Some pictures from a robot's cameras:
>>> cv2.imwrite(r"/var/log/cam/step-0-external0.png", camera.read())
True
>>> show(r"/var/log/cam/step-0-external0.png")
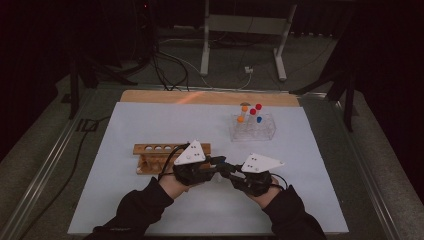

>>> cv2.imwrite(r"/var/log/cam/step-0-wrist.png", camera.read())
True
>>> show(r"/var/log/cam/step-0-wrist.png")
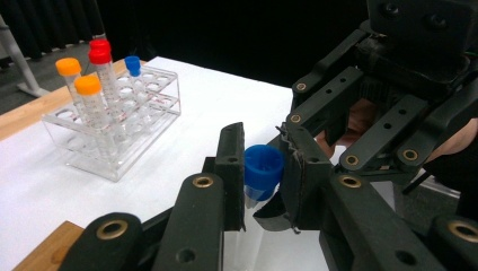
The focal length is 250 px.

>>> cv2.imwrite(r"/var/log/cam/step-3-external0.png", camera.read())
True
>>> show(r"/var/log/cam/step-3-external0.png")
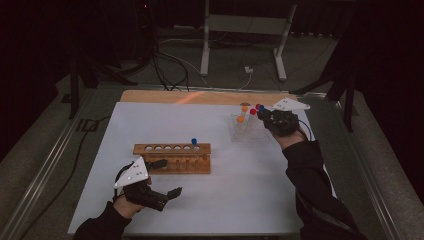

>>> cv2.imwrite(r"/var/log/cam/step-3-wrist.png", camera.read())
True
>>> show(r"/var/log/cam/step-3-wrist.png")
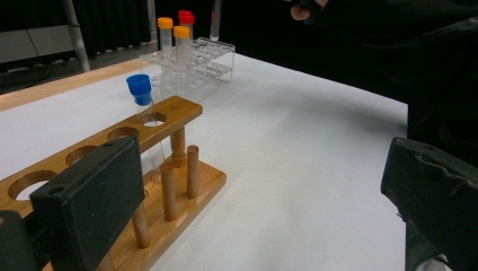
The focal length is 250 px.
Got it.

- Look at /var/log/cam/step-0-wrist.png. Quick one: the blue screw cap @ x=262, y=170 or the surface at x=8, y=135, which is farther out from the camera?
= surface at x=8, y=135
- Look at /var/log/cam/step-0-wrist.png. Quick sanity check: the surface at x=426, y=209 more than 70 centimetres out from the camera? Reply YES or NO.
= YES
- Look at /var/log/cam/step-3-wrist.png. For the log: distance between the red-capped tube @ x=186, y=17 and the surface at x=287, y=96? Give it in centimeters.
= 22.4
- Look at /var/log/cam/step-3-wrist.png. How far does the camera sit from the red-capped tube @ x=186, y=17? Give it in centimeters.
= 36.4
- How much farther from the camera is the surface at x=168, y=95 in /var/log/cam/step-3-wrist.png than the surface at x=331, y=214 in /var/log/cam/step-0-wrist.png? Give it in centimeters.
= 31.2
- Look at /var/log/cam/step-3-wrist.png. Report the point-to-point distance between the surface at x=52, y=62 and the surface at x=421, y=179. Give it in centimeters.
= 247.1
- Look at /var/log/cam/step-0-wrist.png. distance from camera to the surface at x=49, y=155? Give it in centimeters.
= 31.6
